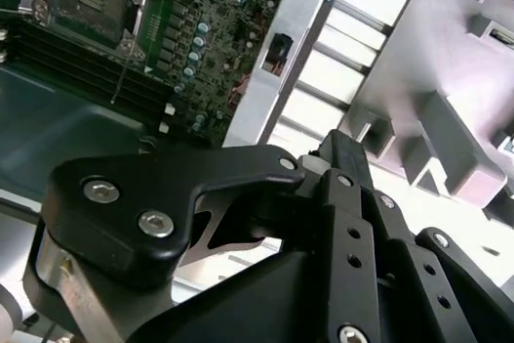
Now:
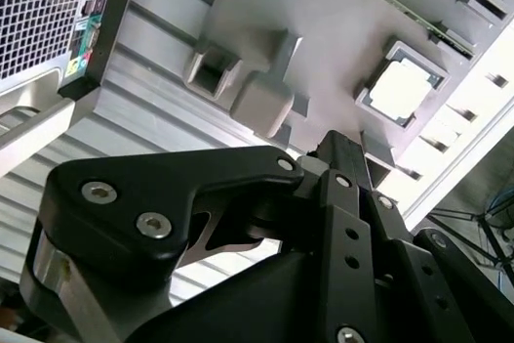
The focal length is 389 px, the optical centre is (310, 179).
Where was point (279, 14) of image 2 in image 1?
[430, 78]
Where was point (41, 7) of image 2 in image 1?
hidden
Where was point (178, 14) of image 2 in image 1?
[335, 84]
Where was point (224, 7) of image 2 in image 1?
[380, 76]
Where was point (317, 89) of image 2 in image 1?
hidden
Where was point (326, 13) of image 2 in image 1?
[473, 73]
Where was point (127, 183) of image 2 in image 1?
on the gripper
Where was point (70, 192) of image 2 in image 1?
on the gripper
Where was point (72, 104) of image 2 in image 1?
hidden
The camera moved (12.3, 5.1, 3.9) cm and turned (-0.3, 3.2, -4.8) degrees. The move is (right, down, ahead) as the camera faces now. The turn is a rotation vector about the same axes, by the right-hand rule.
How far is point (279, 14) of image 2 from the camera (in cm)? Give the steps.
Same point in image 1: (430, 78)
Lens distortion: small
Without the rotation = (430, 78) rotated by (0.3, -3.2, 4.8) degrees = (415, 87)
Shift in x = 415 − 279 = 136 px
Pixels from centre = 415 − 310 = 105 px
Depth = (focal length × move right − pixels from centre × move ahead) / shift = (389 × 12.3 − 105 × 3.9) / 136 = (4784.7 − 409.5) / 136 = 4375.2 / 136 = 32.2 cm
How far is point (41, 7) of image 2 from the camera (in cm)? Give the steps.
Same point in image 1: hidden, so can't triangulate
Estimated depth ≈ 23.5 cm
